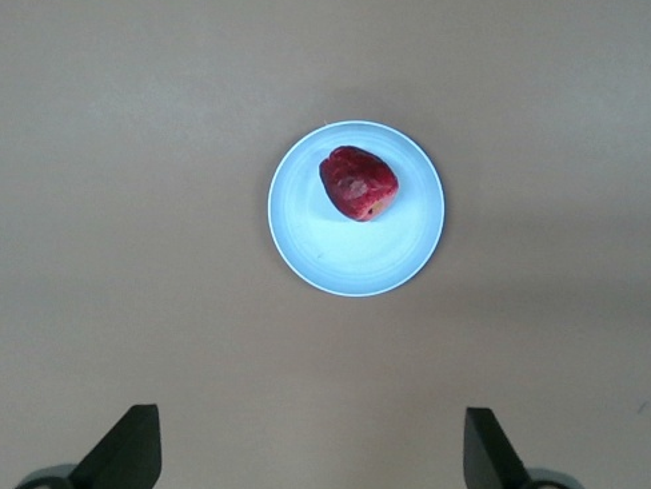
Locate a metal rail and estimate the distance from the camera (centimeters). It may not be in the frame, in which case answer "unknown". unknown
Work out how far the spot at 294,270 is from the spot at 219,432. 23.9 cm
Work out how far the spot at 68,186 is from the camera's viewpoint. 63.2 cm
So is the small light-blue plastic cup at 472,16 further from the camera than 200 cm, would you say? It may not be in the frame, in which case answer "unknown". unknown
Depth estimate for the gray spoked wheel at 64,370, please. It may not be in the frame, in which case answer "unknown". unknown
